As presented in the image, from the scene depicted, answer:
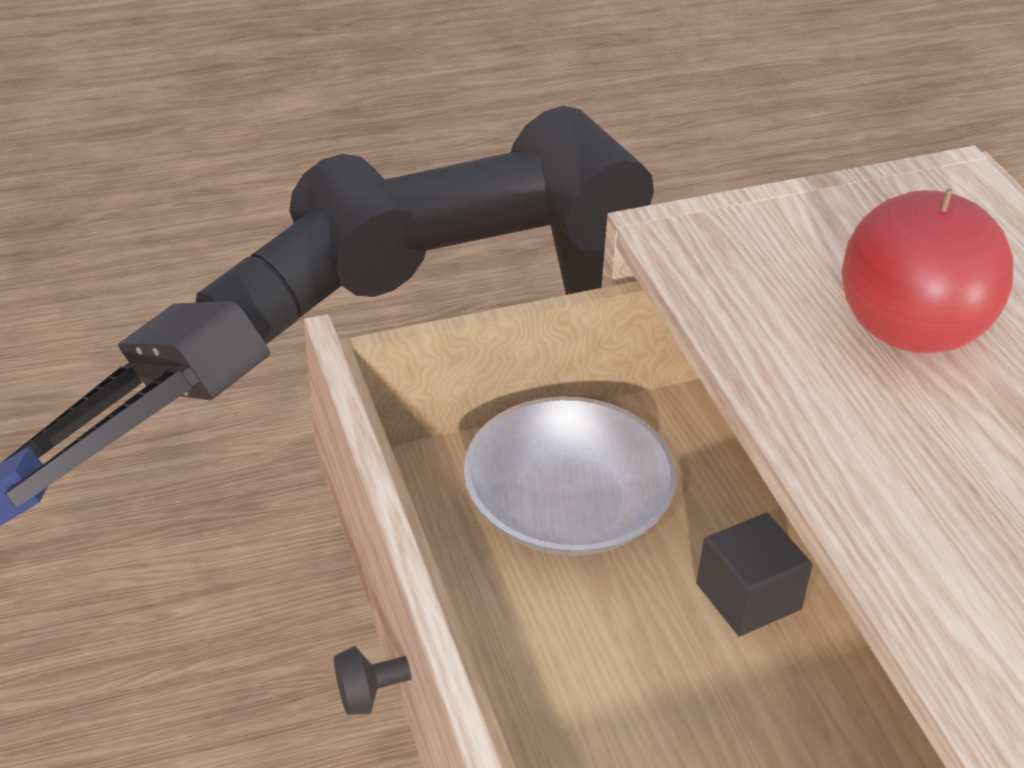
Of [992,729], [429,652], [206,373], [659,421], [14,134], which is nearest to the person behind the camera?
[992,729]

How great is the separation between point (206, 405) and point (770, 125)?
30.67 inches

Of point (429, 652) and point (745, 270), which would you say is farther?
point (745, 270)

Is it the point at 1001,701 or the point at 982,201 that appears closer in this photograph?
the point at 1001,701

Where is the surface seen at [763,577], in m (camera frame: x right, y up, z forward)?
(0.110, -0.085, 0.645)

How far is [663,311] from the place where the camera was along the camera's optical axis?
686 mm

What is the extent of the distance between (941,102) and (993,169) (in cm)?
110.3

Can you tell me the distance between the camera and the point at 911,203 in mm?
631

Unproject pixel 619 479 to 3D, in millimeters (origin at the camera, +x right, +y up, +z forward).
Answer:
(53, -47, 728)

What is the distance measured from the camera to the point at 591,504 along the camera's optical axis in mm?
717

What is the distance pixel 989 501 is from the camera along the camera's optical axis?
0.593 m

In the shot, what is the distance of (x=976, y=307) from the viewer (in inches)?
24.35

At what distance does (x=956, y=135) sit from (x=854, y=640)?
122.5cm

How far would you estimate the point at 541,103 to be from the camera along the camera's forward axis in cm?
178.6

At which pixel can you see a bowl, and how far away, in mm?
(570, 475), 731 mm

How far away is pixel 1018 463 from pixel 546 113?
421 millimetres

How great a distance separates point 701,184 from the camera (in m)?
1.668

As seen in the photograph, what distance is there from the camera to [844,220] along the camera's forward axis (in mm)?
732
